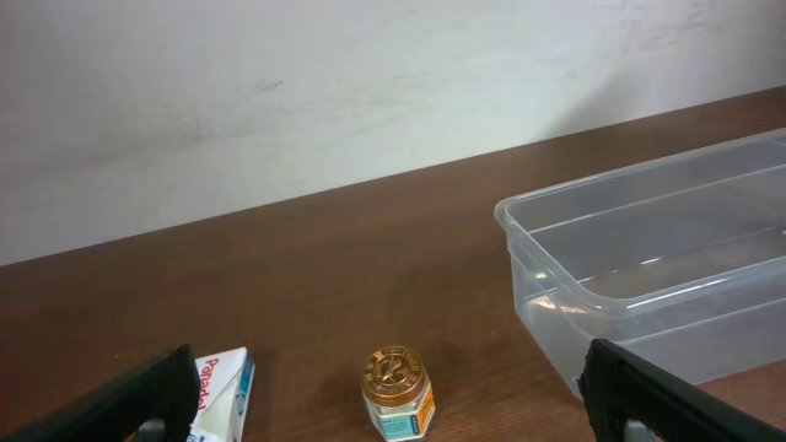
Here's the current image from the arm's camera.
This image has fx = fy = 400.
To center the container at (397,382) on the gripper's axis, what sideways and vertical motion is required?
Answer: 0.1 in right; 4.6 in down
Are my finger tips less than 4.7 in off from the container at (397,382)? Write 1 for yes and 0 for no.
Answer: 0
